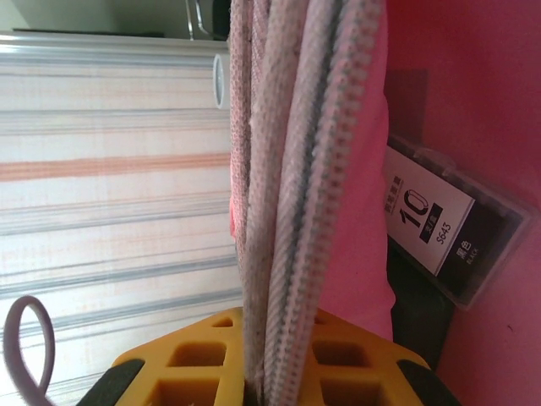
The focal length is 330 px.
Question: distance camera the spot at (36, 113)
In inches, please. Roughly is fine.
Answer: 26 inches

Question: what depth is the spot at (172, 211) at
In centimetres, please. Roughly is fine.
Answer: 70 centimetres

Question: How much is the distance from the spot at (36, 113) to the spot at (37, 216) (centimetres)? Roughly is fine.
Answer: 21 centimetres

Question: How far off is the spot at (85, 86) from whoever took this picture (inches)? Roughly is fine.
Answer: 27 inches

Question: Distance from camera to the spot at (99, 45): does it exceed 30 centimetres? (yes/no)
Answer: Yes

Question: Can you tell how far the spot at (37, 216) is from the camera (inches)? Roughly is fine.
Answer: 25 inches

